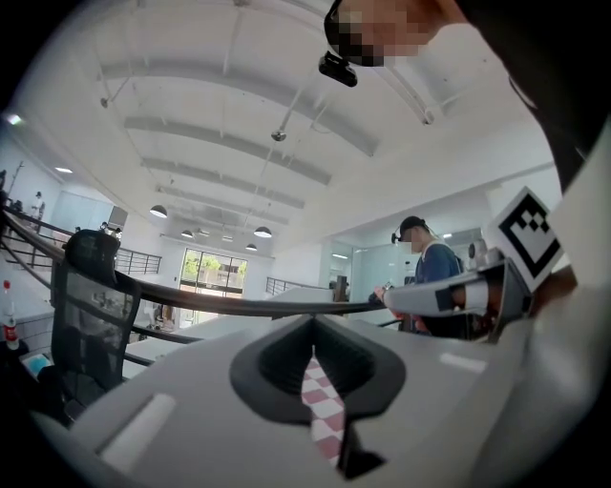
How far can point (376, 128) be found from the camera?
6.383ft

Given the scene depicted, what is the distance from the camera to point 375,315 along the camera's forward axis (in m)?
3.29

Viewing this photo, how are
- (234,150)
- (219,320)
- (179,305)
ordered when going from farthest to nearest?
1. (234,150)
2. (219,320)
3. (179,305)

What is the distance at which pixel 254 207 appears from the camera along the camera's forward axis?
480.0 cm

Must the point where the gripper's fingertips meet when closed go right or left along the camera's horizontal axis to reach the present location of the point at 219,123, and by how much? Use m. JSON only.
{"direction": "left", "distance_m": 1.751}

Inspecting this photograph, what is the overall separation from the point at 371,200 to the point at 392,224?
61.7cm

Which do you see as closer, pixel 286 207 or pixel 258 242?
pixel 286 207

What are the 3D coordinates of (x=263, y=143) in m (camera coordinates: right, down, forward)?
(-0.957, -2.152, 2.656)

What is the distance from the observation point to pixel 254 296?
5022 mm

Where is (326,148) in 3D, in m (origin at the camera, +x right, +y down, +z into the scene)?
(0.356, -1.963, 2.635)

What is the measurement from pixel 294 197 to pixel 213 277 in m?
4.03

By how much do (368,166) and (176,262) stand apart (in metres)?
6.79

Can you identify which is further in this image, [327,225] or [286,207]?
[286,207]

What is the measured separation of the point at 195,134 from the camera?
2084 millimetres

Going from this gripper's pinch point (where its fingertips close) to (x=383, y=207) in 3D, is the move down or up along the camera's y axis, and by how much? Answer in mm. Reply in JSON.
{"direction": "up", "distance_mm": 666}

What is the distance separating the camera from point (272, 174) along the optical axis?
3458 mm

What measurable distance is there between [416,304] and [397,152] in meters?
2.91

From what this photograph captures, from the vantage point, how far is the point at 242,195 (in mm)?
4146

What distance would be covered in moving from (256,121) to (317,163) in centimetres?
159.7

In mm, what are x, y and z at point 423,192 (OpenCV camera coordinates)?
(1613, -726, 1652)

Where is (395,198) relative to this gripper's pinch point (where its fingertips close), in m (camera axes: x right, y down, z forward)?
(1.379, -0.769, 1.934)

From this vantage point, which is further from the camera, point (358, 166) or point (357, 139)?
point (358, 166)

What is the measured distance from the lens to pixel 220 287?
4.64 m

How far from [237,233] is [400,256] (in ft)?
18.55

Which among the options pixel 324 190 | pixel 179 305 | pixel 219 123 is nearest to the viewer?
pixel 179 305

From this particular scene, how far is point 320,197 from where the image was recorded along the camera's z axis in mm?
3961

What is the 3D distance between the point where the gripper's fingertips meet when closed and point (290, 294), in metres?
2.25
